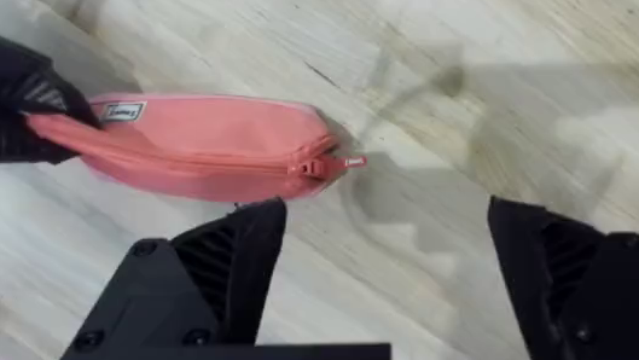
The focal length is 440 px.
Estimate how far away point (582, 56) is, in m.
0.35
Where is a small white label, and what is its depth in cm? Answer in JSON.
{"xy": [122, 112], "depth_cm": 35.5}
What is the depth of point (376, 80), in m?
0.37
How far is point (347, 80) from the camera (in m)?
0.37
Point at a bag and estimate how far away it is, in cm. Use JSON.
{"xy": [211, 149], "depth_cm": 32.2}
